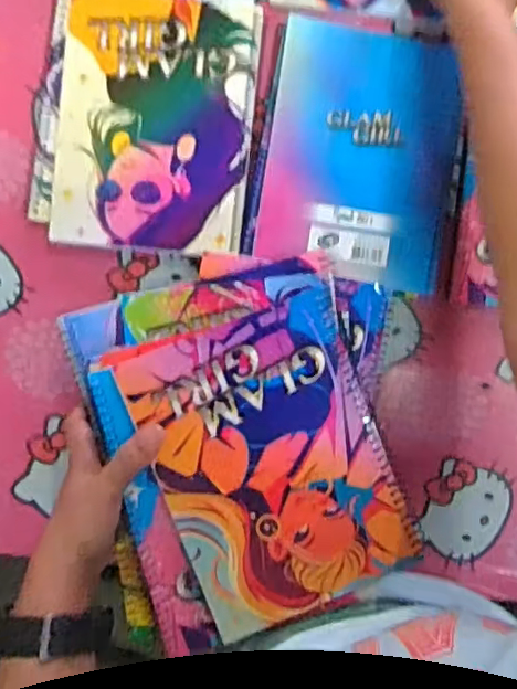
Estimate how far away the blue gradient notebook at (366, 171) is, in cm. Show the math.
Edges: (386, 33), (344, 278)
True span ≈ 19.7 cm
Span in pixels = √((386 − 344)² + (278 − 33)²) = 249 px
Focal length ≈ 660 px
Depth = focal length × true span ÷ span in pixels = 660 × 19.7 ÷ 249 = 52.2 cm
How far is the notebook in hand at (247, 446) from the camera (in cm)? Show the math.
Edges: (209, 328), (317, 608)
True span ≈ 20.0 cm
Span in pixels = √((317 − 209)² + (608 − 328)²) = 300 px
Depth = focal length × true span ÷ span in pixels = 660 × 20.0 ÷ 300 = 44.0 cm
